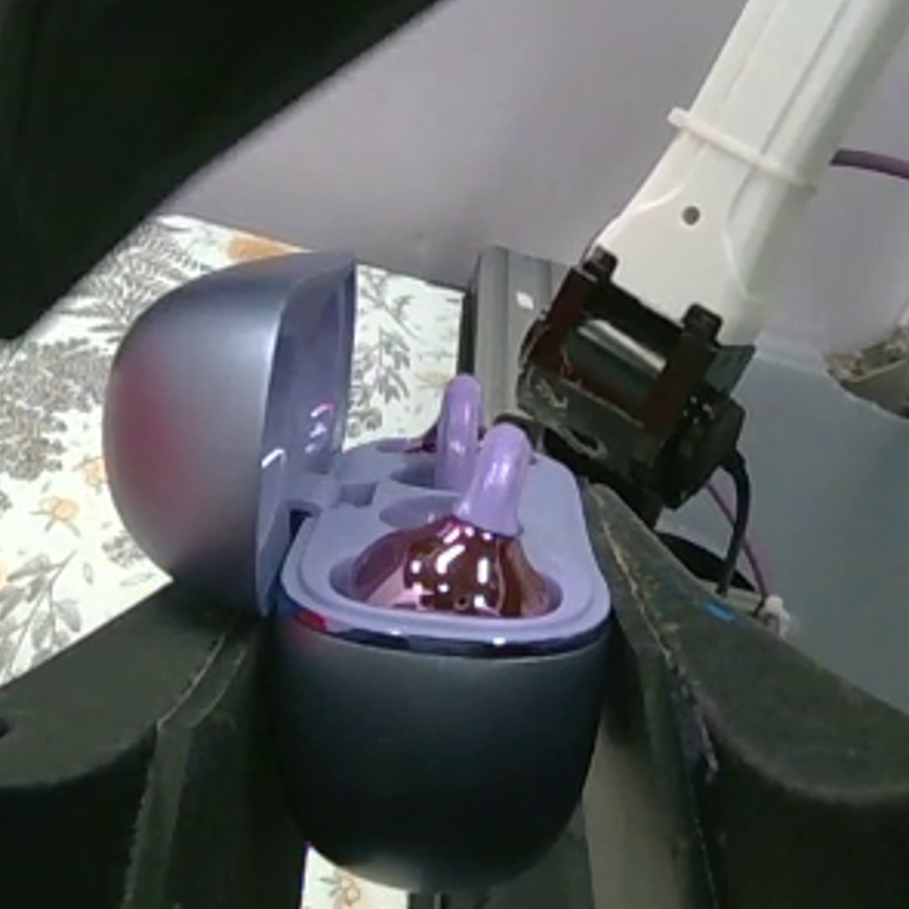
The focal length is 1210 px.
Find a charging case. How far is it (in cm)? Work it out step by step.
Position in the image: (432, 734)
Opposite edges: (217, 272), (549, 845)
Size in the image = √((549 − 217)² + (845 − 272)²) = 662 px
Real size ≈ 5.3 cm
Depth = focal length × real size ÷ size in the image = 1210 × 5.3 ÷ 662 = 9.7 cm
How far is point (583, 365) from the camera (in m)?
0.464
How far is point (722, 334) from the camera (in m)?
0.447
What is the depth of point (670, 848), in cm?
8.0
